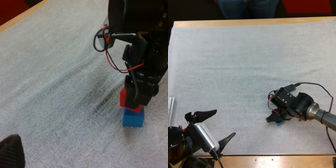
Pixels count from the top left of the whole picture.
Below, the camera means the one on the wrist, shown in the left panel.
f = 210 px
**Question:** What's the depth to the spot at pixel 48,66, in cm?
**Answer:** 58

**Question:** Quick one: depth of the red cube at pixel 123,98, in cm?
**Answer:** 38

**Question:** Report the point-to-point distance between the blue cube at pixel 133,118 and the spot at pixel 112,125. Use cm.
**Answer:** 5

